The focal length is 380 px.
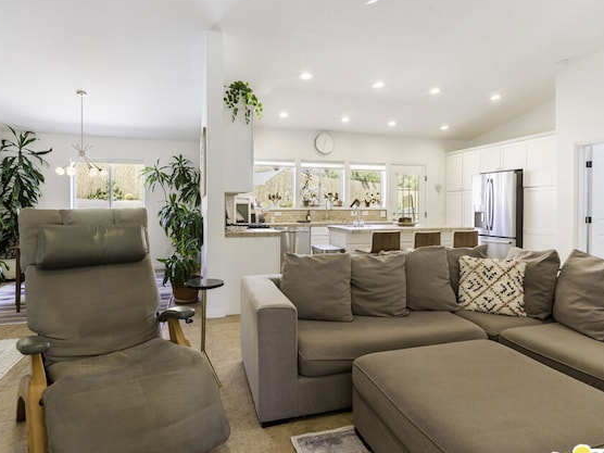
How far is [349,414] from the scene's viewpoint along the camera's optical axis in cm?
212

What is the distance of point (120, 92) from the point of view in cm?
516

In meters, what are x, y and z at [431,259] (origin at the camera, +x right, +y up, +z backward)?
(0.94, -0.24, -2.71)

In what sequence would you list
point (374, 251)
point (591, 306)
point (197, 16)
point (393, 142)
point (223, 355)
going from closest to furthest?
1. point (591, 306)
2. point (223, 355)
3. point (197, 16)
4. point (374, 251)
5. point (393, 142)

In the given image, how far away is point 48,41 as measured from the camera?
3.95 m

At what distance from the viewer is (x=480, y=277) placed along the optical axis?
2680 mm

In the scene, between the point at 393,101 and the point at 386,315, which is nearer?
the point at 386,315

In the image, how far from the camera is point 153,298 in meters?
2.35

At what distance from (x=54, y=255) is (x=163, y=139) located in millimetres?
5518

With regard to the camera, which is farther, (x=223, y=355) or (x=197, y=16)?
(x=197, y=16)

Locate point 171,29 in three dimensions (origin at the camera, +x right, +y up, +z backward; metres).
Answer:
(-1.29, 1.94, -3.79)

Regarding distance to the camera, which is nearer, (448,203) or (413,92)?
(413,92)

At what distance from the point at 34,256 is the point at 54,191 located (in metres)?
5.45

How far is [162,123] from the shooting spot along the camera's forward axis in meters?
6.39

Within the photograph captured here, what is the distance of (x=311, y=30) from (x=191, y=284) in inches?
112

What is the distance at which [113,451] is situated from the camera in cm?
144

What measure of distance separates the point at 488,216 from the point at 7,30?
22.0ft

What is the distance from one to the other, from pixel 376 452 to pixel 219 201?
292cm

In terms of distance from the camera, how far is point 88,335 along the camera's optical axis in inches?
83.1

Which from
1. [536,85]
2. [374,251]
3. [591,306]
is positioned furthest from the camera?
[536,85]

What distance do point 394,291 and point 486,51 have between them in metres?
3.55

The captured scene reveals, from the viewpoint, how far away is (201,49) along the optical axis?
4185 mm

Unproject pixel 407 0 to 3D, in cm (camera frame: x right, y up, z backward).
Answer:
(98, 209, -346)
